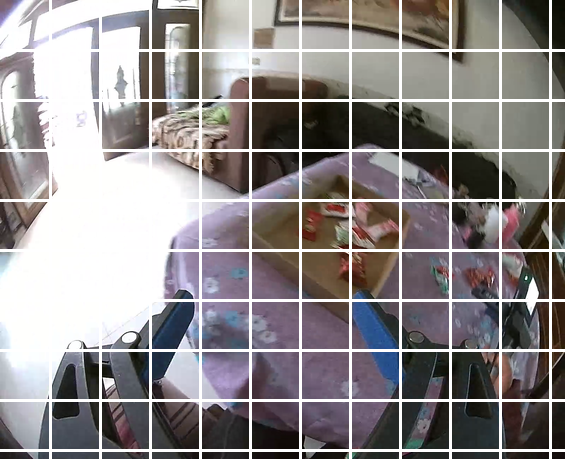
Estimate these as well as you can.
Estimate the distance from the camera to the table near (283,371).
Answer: 21.6 cm
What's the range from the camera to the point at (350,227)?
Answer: 38.9 cm
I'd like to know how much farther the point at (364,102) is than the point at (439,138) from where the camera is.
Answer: 29.9 cm
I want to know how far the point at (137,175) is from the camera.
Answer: 185.4 cm
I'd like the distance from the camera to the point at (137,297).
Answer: 97.9 cm
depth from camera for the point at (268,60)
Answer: 192.6 cm
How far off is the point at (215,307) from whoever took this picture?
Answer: 26.8 cm
